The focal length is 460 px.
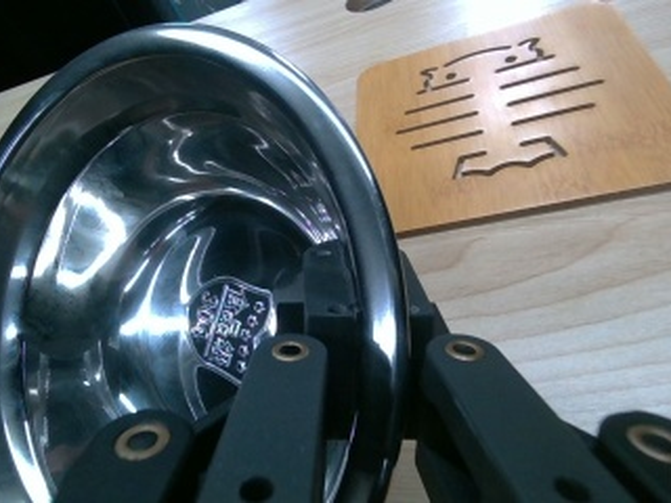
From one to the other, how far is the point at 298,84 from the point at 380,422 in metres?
0.064

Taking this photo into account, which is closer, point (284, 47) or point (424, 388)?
point (424, 388)

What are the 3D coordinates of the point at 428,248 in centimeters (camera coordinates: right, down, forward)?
(3.9, -0.1, 19.4)

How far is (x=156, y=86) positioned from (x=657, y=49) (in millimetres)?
227

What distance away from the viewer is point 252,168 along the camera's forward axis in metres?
0.147

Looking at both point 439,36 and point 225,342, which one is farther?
point 439,36

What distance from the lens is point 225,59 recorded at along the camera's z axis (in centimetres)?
9.5

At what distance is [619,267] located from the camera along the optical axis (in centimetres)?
16.3

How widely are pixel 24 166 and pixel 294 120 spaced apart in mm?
108

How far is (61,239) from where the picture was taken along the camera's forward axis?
0.162 metres

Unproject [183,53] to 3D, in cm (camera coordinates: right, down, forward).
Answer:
(-3.5, -4.5, 10.3)

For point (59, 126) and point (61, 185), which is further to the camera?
point (61, 185)

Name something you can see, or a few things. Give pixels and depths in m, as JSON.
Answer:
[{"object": "trivet", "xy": [529, 110], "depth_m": 0.218}, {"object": "bowl", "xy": [131, 252], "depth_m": 0.169}]

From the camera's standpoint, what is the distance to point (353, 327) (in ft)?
0.255

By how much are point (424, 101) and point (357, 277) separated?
0.194 m

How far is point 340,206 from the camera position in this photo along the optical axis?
83mm

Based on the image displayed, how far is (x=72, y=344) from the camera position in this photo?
0.531 ft

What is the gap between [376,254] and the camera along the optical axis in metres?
0.080
